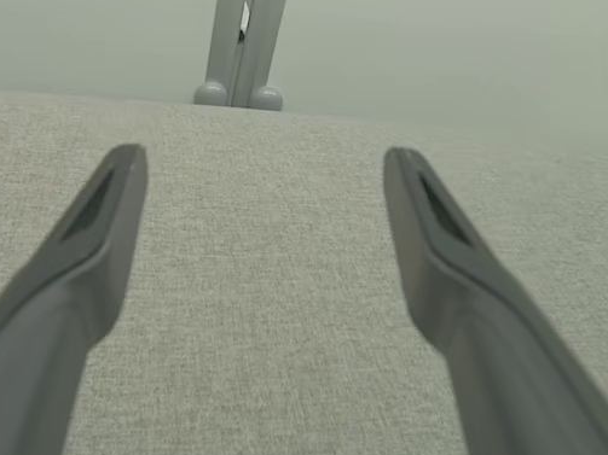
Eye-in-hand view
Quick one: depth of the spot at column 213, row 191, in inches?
Around 11.6 inches
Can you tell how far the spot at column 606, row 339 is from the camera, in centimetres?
Around 27.5 centimetres
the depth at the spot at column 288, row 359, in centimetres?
Around 22.5 centimetres
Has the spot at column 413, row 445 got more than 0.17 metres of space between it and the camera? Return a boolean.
True
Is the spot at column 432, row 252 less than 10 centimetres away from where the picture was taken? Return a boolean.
True
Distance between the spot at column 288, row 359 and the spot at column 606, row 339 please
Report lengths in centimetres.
Around 14.4 centimetres
